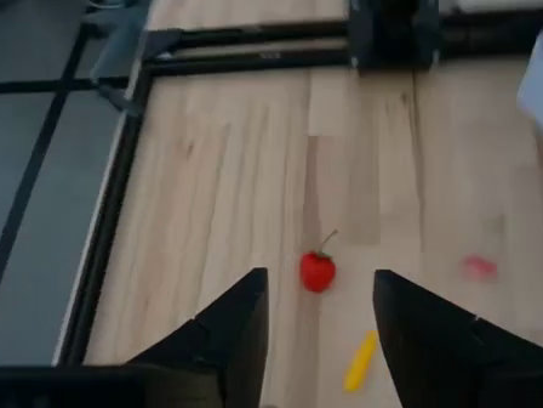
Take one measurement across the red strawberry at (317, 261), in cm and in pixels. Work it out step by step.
True size ≈ 3.6 cm
Edges: (301, 261), (334, 262)
Size in pixels = √((334 − 301)² + (262 − 261)²) = 33 px
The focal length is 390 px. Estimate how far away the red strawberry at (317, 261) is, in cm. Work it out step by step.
Distance from the camera = focal length × true size / size in pixels = 390 × 3.6 / 33 = 42.5 cm
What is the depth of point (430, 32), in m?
0.518
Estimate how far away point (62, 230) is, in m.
1.635
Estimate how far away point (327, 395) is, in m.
0.408
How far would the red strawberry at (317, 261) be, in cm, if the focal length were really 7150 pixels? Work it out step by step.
Distance from the camera = focal length × true size / size in pixels = 7150 × 3.6 / 33 = 780.0 cm
